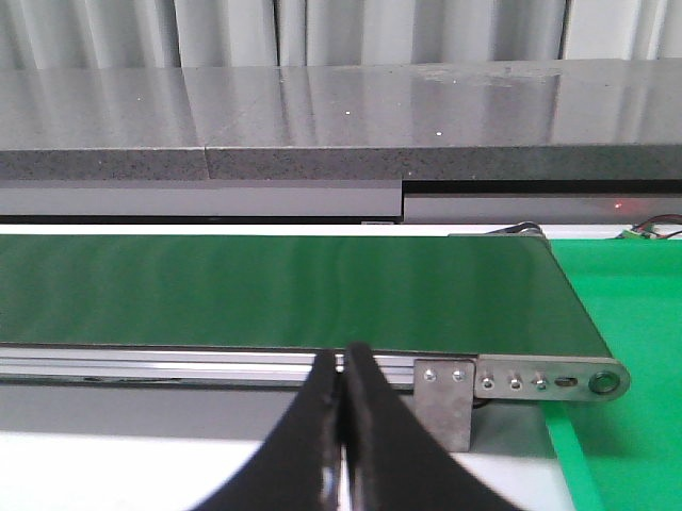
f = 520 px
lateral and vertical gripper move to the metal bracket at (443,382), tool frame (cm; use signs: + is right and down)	(6, 11)
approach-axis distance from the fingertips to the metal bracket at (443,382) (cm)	15
